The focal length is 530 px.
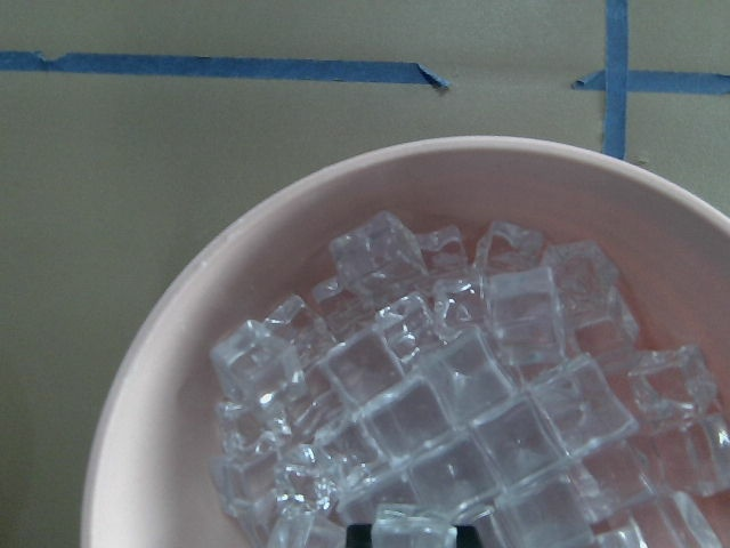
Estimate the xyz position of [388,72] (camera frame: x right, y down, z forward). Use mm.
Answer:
(10, -93, 246)

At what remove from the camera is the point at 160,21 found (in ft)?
0.832

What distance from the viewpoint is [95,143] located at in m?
0.250

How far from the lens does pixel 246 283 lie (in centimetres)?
16.1

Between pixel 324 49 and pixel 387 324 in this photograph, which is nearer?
pixel 387 324

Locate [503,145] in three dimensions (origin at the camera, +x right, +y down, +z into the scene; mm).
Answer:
(35, -33, 136)

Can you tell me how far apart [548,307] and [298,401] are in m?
0.088

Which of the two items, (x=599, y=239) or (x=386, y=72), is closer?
(x=599, y=239)

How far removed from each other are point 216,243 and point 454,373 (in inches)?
3.29

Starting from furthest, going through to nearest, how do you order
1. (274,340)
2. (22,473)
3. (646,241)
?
1. (22,473)
2. (274,340)
3. (646,241)

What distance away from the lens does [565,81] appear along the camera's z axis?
241 mm

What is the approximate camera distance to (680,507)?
0.167 m

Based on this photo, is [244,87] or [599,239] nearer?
[599,239]

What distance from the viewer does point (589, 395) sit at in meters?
0.162

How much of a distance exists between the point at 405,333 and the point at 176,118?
15.7 cm

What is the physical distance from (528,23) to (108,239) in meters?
0.219

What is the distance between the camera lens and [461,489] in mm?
163

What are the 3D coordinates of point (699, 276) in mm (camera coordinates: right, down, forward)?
(96, 1, 152)

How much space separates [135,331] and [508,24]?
223 mm

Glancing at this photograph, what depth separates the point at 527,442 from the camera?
164 mm

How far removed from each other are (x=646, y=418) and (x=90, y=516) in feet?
0.544

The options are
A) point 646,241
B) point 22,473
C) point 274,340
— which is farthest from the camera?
point 22,473

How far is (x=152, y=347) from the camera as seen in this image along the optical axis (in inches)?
5.48
